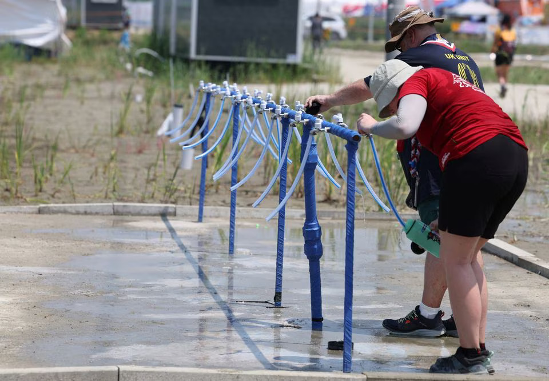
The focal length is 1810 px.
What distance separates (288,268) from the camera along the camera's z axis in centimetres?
1427

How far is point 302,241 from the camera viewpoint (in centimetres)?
1631

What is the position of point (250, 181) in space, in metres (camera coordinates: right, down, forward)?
(-0.29, -0.10, 21.61)

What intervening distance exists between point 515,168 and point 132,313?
328 cm

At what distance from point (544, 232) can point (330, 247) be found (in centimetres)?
274

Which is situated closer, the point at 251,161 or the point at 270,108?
the point at 270,108

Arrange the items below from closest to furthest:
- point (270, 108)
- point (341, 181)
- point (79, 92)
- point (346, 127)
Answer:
point (346, 127) → point (270, 108) → point (341, 181) → point (79, 92)

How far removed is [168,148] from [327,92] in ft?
29.4

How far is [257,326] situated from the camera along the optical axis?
35.6 ft

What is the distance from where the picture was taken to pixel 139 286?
12602 mm

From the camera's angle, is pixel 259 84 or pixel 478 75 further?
pixel 259 84

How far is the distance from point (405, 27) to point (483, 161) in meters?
1.73

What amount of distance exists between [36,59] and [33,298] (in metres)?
41.0

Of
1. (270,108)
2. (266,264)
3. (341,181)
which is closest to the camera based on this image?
(270,108)

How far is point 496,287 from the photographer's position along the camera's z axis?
525 inches

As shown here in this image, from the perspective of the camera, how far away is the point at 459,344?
1009 centimetres

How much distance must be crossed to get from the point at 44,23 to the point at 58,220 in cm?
3742

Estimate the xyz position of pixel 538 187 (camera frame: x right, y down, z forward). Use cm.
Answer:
(323, -4, 2216)

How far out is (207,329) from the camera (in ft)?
34.7

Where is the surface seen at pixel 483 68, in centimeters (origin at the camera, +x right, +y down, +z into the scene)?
(635, -372, 5506)

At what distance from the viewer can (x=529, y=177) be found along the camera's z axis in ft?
75.9

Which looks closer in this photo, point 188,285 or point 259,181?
point 188,285

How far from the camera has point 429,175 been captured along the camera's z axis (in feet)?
33.6
